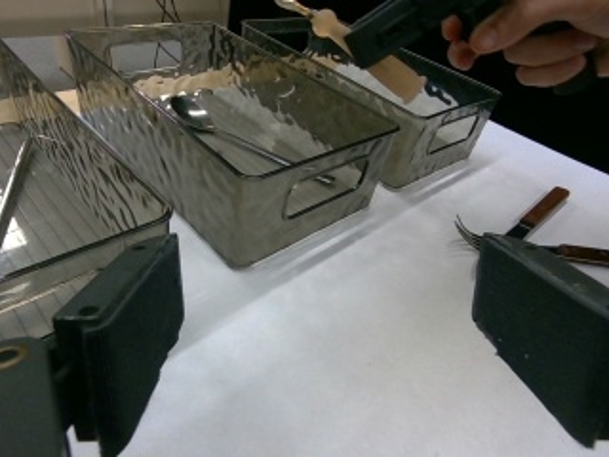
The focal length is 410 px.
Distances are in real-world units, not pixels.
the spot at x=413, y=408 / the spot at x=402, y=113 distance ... 0.234 meters
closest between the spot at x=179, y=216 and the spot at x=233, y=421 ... The spot at x=233, y=421
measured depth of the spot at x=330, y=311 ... 0.268 meters
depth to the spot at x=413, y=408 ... 0.226 meters
